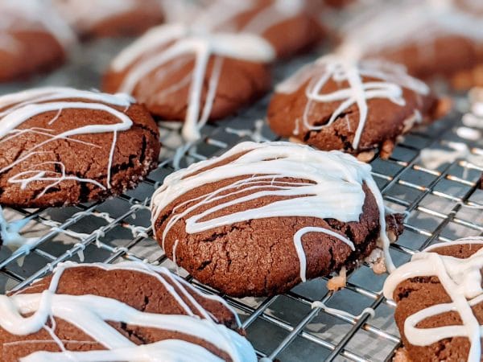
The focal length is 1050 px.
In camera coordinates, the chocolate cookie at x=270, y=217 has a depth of 30.7 centimetres.
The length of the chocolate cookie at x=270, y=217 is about 7.3 centimetres.
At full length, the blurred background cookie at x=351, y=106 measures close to 6.2 centimetres.
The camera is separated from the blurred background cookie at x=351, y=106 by 36.8 centimetres.
